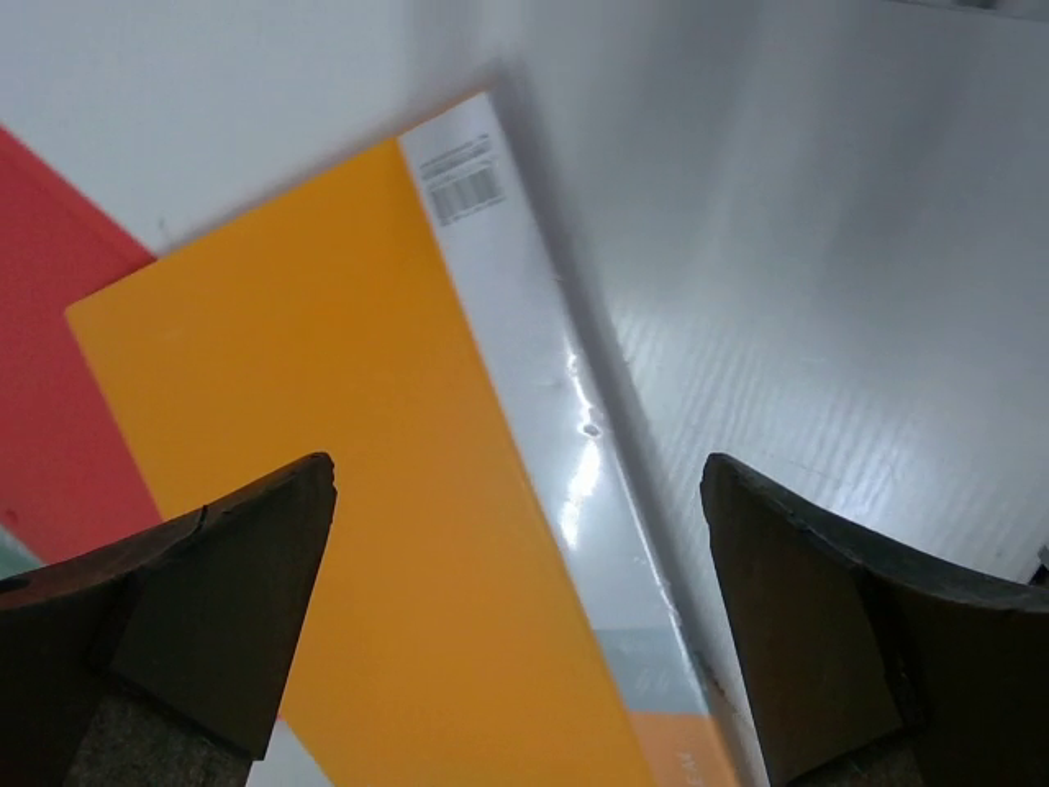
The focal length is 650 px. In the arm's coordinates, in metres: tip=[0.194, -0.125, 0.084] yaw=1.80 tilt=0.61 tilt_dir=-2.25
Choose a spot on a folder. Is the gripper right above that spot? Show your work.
Folder: at (381, 481)
Where the gripper would land: (612, 364)
Error right in the image: about -0.096 m
Error up in the image: about -0.064 m
Image right, in the arm's axes = (cos(yaw), sin(yaw)) = (cos(1.80), sin(1.80)) = (-0.227, 0.974)
Image up, in the arm's axes = (-sin(yaw), cos(yaw)) = (-0.974, -0.227)
Move = error right * image right + error up * image up = -0.096 * (-0.227, 0.974) + (-0.064) * (-0.974, -0.227) = (0.084, -0.079) m
Goal = tip + move = (0.194, -0.125) + (0.084, -0.079) = (0.278, -0.204) m
Distance to move = sqrt(0.084^2 + (-0.079)^2) = 0.115 m
Lined up (within 0.02 m)? 0.115 >= 0.02, so no
